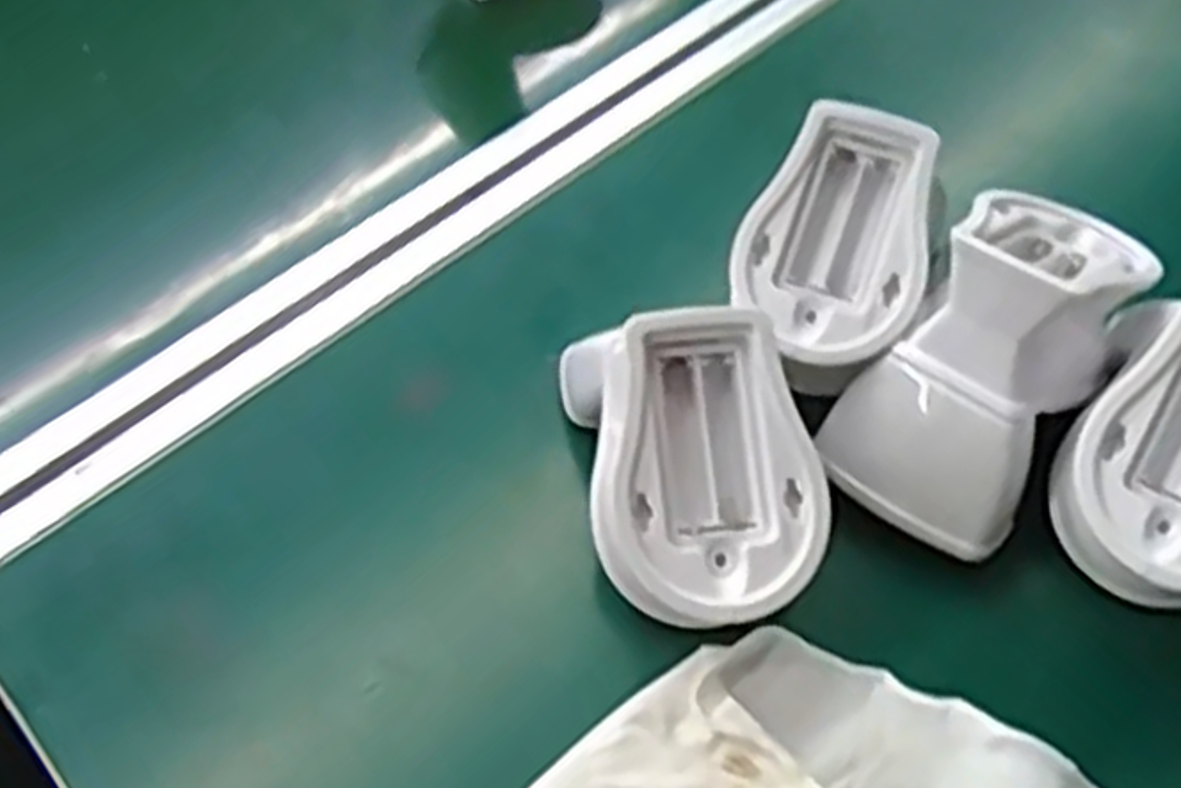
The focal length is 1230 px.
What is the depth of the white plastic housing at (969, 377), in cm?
39.9
